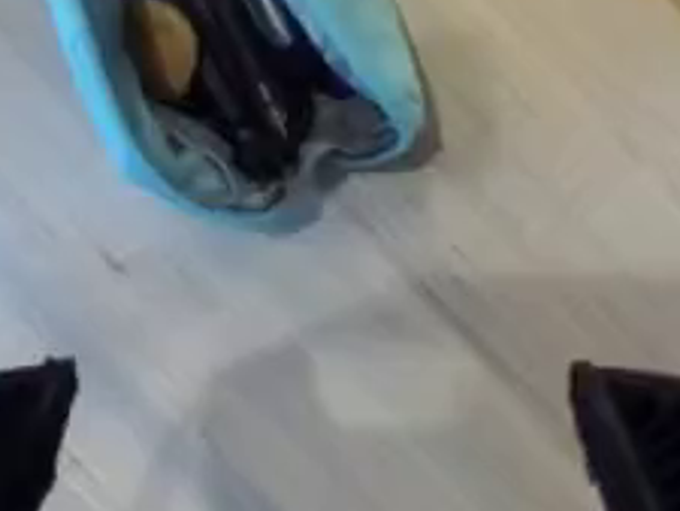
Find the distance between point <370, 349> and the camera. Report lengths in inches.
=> Approx. 16.1 in.
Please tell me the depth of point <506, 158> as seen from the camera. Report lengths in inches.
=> Approx. 15.9 in.
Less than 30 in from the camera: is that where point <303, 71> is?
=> Yes.
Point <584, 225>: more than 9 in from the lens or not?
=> Yes.
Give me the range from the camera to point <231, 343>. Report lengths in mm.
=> Approx. 411 mm.
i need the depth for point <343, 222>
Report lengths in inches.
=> Approx. 16.1 in.
